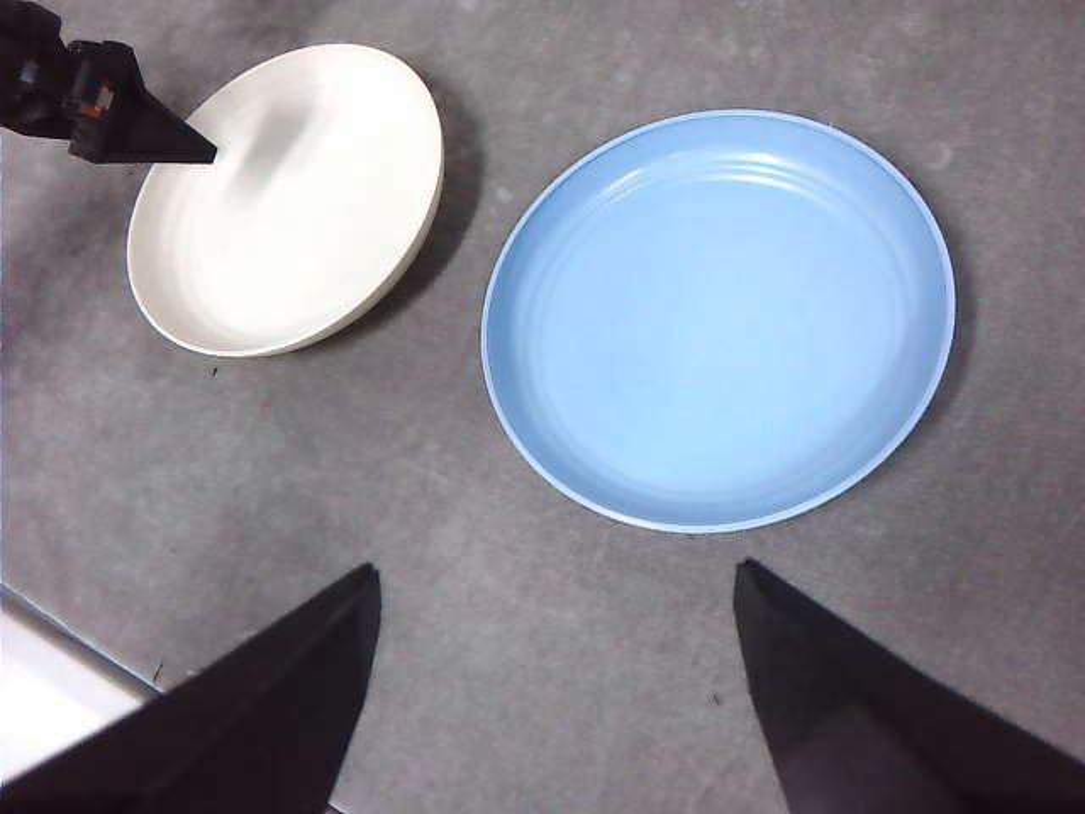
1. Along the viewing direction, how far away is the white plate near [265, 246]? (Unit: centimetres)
44.5
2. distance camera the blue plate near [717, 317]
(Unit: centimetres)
34.9
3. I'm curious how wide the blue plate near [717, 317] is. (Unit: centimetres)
20.0
